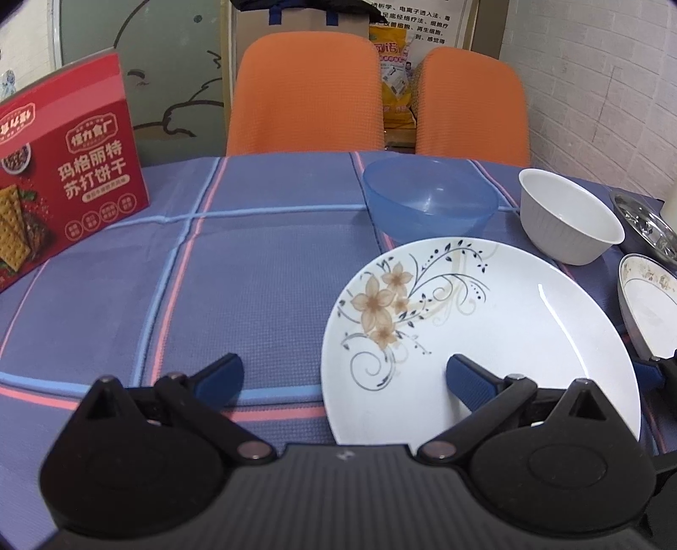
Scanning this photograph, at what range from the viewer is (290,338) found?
0.16 m

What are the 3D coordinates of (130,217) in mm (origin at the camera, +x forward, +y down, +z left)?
(231, -59, 197)

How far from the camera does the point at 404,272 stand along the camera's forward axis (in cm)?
17.7

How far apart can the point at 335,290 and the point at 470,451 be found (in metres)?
0.14

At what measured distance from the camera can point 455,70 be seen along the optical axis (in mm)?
642

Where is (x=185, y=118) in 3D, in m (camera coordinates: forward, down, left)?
(1.026, -0.663, 0.659)

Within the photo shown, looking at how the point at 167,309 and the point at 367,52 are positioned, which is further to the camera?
the point at 367,52

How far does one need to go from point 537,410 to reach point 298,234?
7.36 inches

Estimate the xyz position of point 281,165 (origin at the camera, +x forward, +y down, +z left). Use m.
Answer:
(0.304, -0.121, 0.070)

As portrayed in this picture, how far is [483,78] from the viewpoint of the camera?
661 mm

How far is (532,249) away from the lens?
23.8 centimetres

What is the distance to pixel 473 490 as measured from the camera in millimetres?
48

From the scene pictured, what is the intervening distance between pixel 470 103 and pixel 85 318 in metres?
0.87

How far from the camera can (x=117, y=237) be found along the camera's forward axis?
21.0 centimetres

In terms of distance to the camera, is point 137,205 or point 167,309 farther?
point 137,205

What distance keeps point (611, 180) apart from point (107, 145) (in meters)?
0.99

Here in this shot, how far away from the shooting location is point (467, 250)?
18.8cm

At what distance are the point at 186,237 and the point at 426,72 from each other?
2.320 ft

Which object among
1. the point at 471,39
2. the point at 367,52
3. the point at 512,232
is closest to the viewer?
the point at 512,232

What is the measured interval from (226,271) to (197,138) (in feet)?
3.96

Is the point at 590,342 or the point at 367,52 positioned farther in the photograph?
the point at 367,52

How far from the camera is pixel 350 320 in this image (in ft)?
0.49

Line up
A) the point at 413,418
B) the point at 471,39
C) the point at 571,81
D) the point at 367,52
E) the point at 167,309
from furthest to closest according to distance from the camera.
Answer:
1. the point at 471,39
2. the point at 571,81
3. the point at 367,52
4. the point at 167,309
5. the point at 413,418
